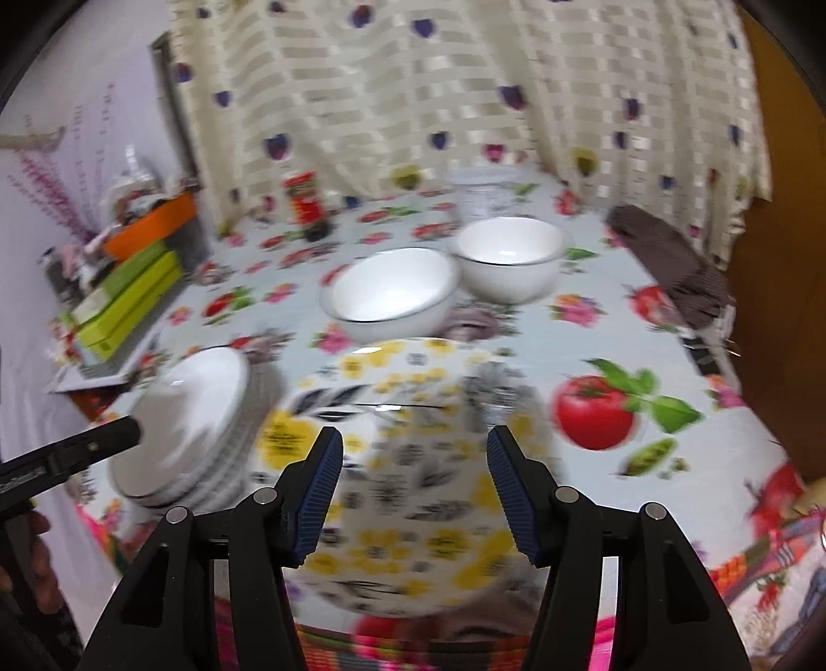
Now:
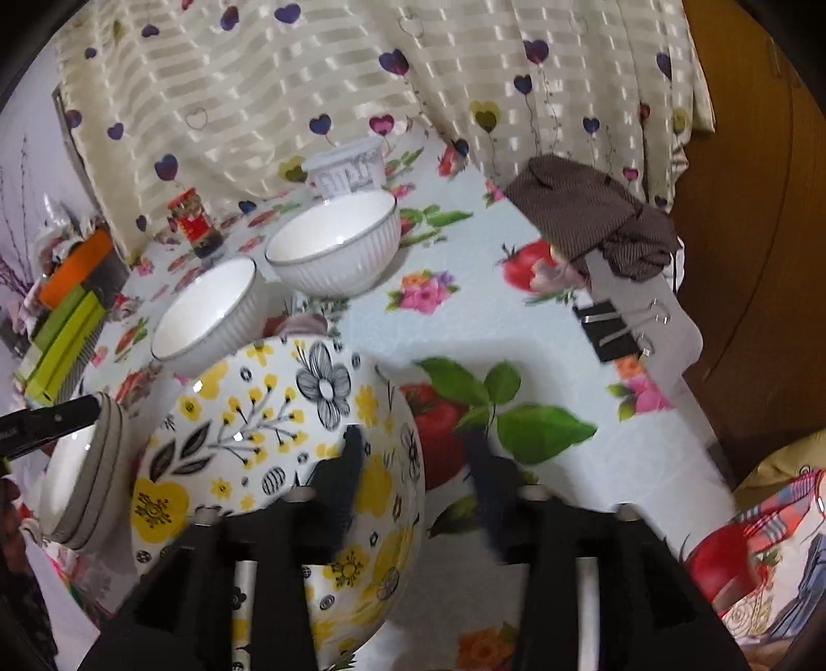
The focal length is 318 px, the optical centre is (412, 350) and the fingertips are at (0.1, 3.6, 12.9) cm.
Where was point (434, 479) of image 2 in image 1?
[609, 441]
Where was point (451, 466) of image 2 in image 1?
[619, 433]
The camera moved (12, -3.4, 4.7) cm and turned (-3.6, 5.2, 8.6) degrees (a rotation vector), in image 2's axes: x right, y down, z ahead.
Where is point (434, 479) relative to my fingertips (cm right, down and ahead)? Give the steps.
In image 1: (609, 441)
Lens distortion: too large to triangulate
Estimated depth ≈ 14.9 cm
Right of the camera ≈ 1.1 cm
Down from the camera ≈ 6.4 cm
From the fingertips = (right, down, depth) - fingertips = (1.1, 6.4, 14.9) - (0.1, 3.6, 12.9) = (1.0, 2.8, 2.0) cm
Is that point where the fingertips would close? no
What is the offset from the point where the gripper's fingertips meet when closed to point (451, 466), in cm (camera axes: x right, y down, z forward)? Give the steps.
In image 1: (619, 433)
Lens distortion: too large to triangulate
Estimated depth ≈ 15.1 cm
Right of the camera ≈ 2.0 cm
Down from the camera ≈ 5.8 cm
From the fingertips = (right, down, depth) - fingertips = (2.0, 5.8, 15.1) - (0.1, 3.6, 12.9) = (1.9, 2.2, 2.2) cm
Is that point where the fingertips would close? no
